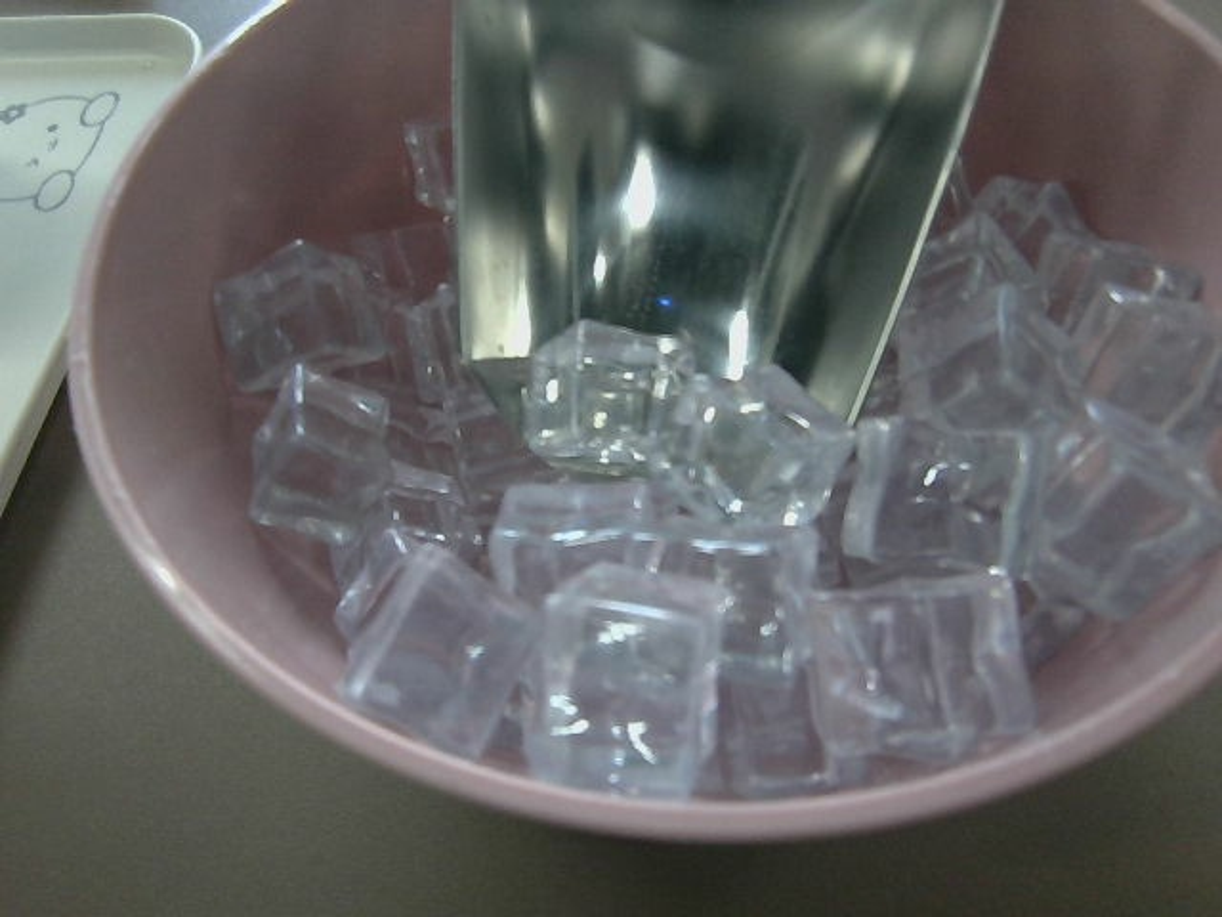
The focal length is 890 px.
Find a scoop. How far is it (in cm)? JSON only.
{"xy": [718, 172], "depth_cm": 17.9}
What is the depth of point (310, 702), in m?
0.10
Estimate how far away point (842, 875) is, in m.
0.17
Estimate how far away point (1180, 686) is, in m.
0.10
